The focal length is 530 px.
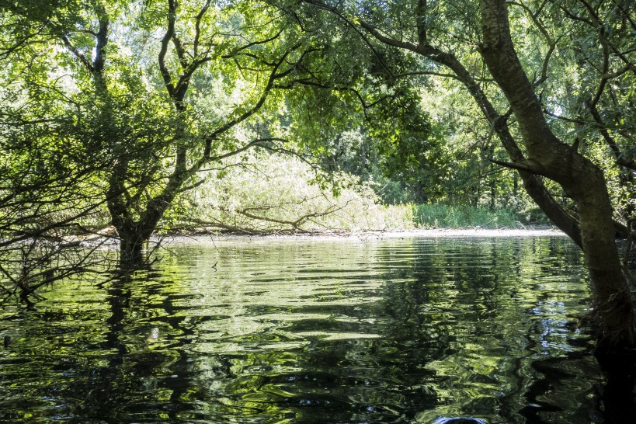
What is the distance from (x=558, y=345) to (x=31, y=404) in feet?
18.1

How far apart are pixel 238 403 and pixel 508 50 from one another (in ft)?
15.4

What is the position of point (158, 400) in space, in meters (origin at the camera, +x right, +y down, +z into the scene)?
(-1.34, 1.58, 4.46)

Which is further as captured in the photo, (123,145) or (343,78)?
(343,78)

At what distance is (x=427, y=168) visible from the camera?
31.8 feet

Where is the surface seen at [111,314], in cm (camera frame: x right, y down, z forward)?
(-324, 160, 836)

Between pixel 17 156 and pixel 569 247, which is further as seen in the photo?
pixel 569 247

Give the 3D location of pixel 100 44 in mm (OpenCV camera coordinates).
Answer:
(-7270, -5604, 17771)

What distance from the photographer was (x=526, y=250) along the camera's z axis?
20232 mm

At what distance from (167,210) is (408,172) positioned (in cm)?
648

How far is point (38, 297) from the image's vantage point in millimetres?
8697

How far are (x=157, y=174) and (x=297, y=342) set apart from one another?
555 cm

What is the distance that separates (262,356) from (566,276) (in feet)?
30.3

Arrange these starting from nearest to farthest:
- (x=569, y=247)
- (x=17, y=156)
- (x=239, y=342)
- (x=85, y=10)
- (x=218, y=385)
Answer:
(x=218, y=385) → (x=239, y=342) → (x=17, y=156) → (x=85, y=10) → (x=569, y=247)

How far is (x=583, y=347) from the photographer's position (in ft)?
20.4

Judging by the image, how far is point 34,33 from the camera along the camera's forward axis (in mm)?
9932

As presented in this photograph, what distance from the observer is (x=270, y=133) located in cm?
2031

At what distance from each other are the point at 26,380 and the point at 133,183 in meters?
4.81

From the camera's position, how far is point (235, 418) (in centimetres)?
407

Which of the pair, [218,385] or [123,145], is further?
[123,145]

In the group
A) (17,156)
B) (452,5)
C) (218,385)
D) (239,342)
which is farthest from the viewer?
(452,5)

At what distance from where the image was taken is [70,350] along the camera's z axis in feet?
19.7

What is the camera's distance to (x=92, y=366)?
5.39 meters
